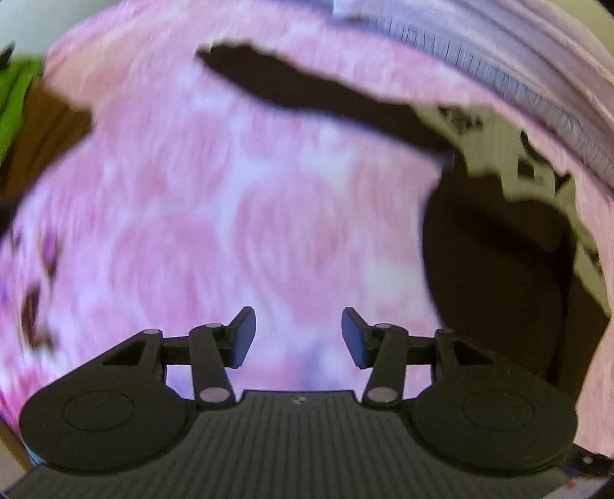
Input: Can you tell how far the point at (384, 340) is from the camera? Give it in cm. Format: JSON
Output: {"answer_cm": 8.8}
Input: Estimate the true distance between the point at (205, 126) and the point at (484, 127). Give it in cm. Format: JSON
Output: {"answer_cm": 39.9}
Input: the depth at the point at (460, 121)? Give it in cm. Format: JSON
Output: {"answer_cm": 34.1}
